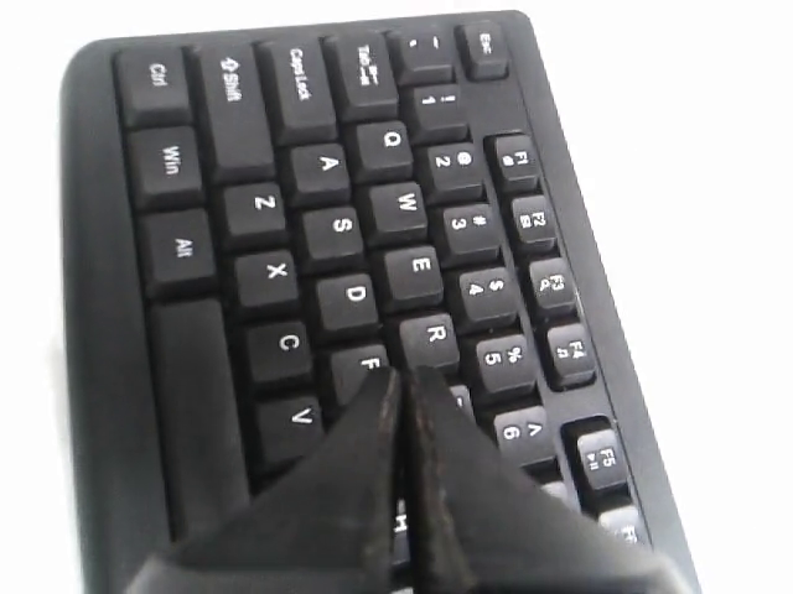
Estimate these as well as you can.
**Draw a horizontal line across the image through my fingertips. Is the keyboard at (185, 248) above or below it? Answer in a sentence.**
The keyboard at (185, 248) appears above the fingertips in the image.

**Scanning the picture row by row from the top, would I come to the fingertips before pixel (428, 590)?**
Yes.

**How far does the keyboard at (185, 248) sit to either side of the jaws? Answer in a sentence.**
The lateral shift required before the jaws line up with the keyboard at (185, 248) is 2.1 inches to the left.

